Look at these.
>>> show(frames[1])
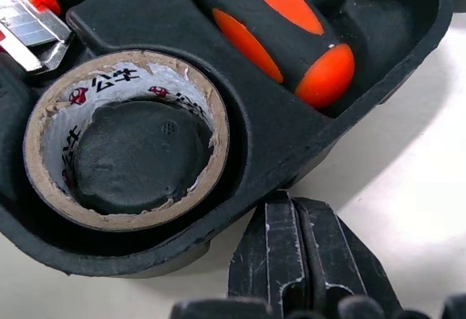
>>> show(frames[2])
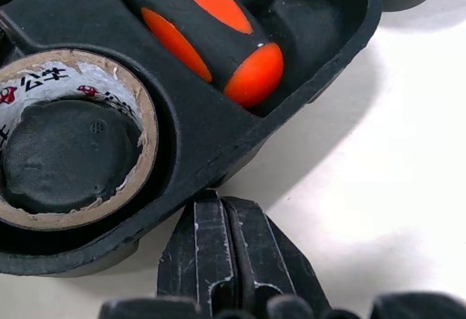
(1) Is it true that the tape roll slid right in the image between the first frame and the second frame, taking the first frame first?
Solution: no
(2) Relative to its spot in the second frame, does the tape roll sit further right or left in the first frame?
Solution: right
